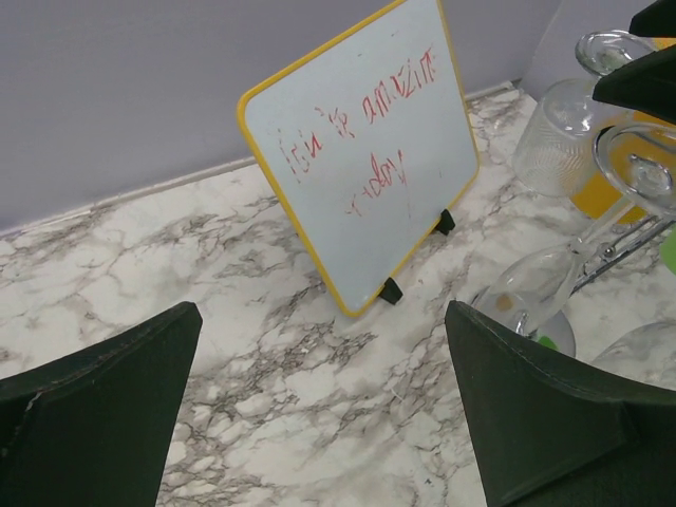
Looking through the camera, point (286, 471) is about 42.6 cm away.
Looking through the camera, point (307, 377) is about 48.0 cm away.
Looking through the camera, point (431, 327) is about 53.3 cm away.
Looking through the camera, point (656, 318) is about 58.3 cm away.
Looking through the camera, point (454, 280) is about 57.6 cm away.
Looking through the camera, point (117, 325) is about 48.5 cm away.
